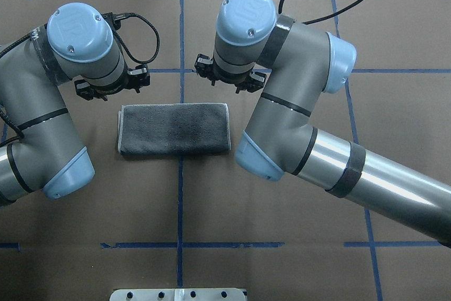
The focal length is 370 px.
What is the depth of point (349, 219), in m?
0.778
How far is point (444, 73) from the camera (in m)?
0.897
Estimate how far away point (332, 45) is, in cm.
48.7
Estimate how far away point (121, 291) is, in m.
0.714
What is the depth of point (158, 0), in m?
0.974
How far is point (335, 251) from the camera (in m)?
0.756
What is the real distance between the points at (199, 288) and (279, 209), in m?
0.229
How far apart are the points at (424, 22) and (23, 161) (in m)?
0.989
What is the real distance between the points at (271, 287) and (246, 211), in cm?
15.3
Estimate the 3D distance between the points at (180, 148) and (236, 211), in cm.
18.1
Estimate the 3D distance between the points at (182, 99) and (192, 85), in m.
0.048
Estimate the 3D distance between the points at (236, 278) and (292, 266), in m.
0.116
